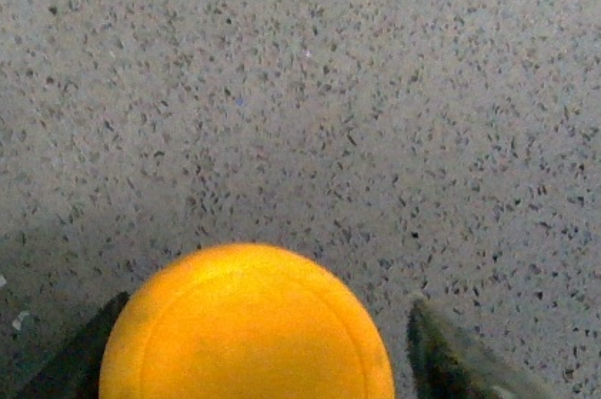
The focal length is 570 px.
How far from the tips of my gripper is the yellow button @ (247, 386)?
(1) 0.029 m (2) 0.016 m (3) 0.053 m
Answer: (1)
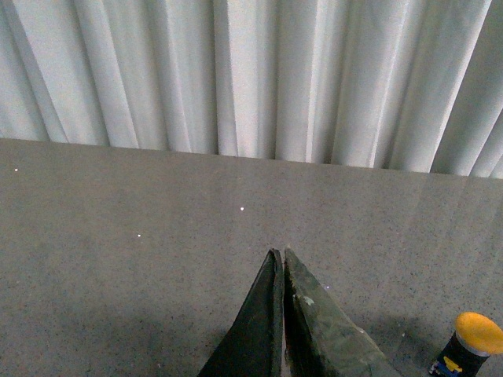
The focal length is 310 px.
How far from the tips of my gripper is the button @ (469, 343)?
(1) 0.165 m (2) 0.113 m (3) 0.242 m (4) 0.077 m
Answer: (3)
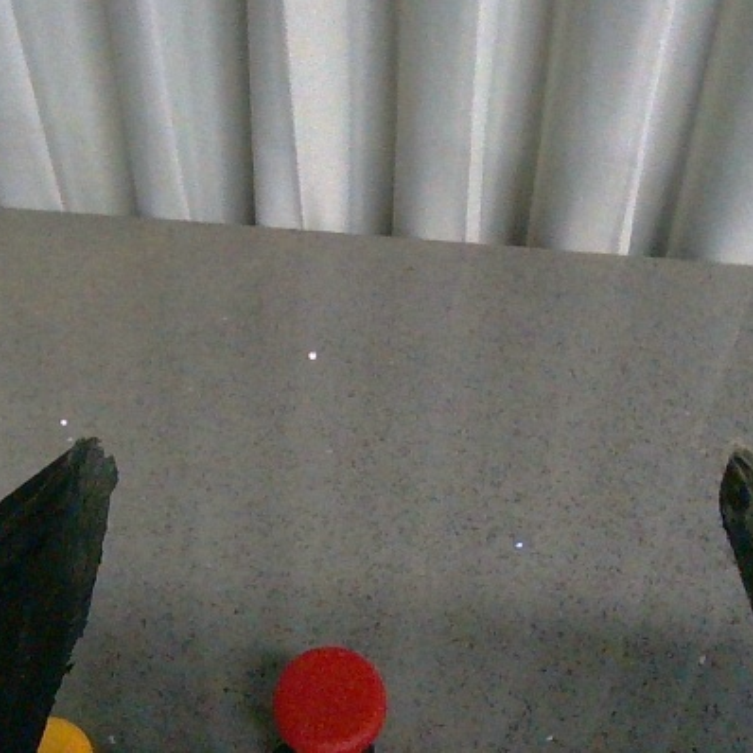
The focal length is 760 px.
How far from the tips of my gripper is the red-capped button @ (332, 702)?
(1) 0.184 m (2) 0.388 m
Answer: (1)
